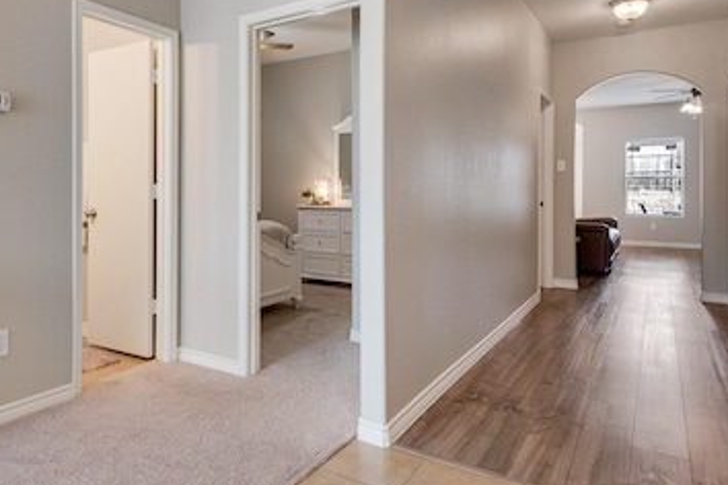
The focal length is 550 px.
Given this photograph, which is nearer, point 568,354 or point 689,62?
point 568,354

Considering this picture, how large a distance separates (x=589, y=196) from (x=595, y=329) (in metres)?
7.53

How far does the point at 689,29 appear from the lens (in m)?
5.67

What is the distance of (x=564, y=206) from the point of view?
6399 mm

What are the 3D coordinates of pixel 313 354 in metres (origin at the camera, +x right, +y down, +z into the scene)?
(-0.35, 0.69, 3.58)

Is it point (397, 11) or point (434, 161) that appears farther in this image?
point (434, 161)

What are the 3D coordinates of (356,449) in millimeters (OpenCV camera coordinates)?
(-54, 827, 2382)

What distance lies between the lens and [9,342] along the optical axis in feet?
7.68

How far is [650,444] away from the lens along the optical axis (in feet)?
8.60

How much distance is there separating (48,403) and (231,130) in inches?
65.8

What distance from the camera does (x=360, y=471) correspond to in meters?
2.21

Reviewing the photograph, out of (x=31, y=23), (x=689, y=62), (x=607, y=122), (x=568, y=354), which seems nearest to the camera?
(x=31, y=23)

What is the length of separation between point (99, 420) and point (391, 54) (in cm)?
208

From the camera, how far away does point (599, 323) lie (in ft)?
15.6

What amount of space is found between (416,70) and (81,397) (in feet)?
7.52

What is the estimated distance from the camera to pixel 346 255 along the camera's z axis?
19.5ft

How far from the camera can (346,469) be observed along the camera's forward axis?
2.22m

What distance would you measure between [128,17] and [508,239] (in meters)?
3.12

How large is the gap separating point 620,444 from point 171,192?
2.50 metres

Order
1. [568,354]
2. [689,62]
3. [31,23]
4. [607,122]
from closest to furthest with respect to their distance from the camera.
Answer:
[31,23] < [568,354] < [689,62] < [607,122]

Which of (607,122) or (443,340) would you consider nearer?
(443,340)

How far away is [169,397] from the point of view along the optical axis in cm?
275

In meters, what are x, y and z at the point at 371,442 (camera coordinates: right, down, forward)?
(0.00, 0.82, 2.43)
